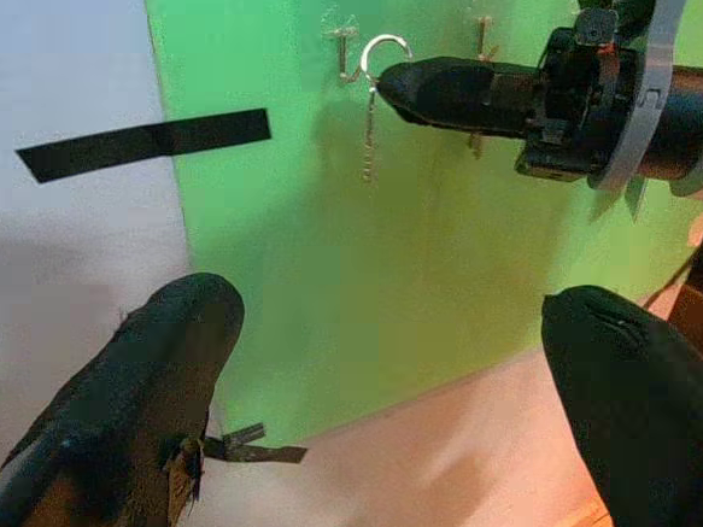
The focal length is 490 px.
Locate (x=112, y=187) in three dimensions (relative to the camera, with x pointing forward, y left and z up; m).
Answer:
(0.243, 0.119, 0.038)

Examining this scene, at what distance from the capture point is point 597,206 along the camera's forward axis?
0.44 m

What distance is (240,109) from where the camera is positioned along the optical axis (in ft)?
0.83

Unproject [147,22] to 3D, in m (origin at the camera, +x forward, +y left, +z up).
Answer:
(0.217, 0.091, 0.108)

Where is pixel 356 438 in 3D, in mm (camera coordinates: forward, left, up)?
(434, -4, -155)

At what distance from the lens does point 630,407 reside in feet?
0.24

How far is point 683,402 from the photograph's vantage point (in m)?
0.06

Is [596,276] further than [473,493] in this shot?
No

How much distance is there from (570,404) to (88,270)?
0.803 feet

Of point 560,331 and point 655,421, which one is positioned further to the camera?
point 560,331

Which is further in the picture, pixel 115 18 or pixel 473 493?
pixel 473 493

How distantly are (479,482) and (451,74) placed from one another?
520mm

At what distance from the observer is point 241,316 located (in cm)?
10.2

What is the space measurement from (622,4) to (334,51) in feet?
0.44

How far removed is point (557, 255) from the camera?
1.460 ft

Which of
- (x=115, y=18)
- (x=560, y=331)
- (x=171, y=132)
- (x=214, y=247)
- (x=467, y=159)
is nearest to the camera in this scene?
(x=560, y=331)

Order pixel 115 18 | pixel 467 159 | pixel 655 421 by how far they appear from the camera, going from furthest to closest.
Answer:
pixel 467 159, pixel 115 18, pixel 655 421

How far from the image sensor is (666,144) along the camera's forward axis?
198 mm

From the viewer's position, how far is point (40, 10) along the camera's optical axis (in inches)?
7.73

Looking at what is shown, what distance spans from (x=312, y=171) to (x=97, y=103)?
4.60 inches

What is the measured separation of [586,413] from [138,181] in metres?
0.23

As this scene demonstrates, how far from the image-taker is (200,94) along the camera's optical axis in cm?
24.2

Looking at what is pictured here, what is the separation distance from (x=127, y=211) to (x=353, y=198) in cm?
13.2
